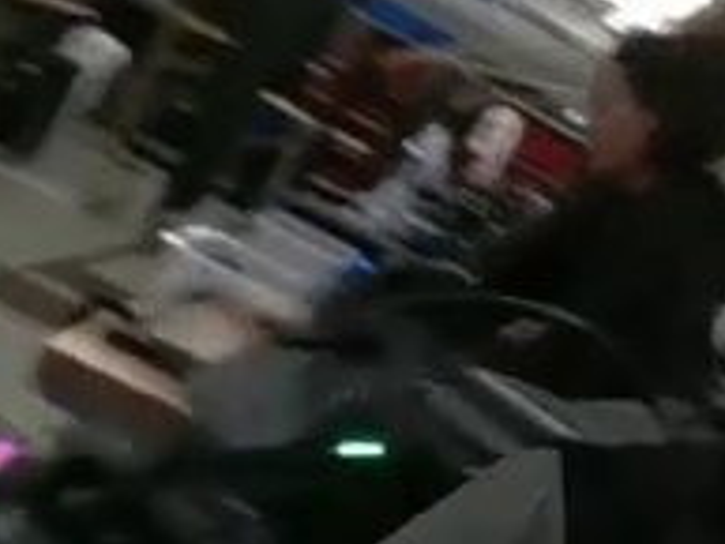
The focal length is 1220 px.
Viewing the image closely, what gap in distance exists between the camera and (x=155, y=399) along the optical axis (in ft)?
5.473

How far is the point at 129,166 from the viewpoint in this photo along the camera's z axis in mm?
5963

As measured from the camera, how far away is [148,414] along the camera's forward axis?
5.476ft

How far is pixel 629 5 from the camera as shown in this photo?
5.332 metres

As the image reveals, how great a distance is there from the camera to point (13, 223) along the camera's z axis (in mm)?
5281

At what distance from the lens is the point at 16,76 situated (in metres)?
5.936

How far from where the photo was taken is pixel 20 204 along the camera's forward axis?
5.570m

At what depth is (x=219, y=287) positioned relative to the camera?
2.108m
